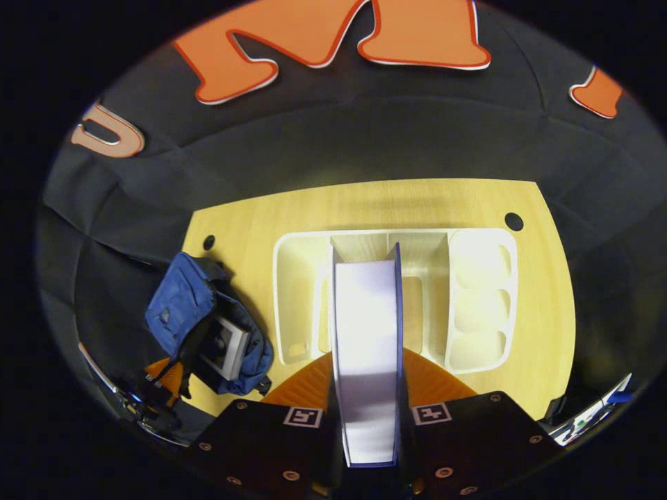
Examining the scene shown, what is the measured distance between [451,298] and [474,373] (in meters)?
0.267

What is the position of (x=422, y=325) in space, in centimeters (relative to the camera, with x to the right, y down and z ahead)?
(17.4, 17.1, 39.3)

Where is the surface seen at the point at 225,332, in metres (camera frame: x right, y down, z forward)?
(-0.253, 0.208, 0.436)

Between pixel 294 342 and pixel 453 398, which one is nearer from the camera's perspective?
pixel 453 398

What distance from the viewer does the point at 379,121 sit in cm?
27.9

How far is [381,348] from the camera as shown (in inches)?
3.93

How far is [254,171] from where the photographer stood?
0.455m

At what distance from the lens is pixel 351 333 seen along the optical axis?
3.95 inches

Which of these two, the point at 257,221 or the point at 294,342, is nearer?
the point at 294,342

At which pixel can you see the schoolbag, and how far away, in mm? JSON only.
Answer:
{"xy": [181, 312], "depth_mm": 452}

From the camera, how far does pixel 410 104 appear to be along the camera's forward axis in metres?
0.228

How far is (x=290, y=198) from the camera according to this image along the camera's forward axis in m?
0.593

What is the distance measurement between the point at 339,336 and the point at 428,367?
5.7cm

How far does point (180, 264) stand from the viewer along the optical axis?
0.475 metres

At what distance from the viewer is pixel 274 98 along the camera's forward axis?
0.747 ft

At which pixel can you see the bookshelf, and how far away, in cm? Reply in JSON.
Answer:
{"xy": [287, 292], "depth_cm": 36.1}

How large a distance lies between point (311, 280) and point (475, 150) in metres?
0.454

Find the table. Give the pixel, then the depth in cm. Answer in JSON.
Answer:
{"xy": [367, 205], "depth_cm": 53.0}

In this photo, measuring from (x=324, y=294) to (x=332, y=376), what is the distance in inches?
14.79

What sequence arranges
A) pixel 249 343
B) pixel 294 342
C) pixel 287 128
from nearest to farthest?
1. pixel 287 128
2. pixel 294 342
3. pixel 249 343
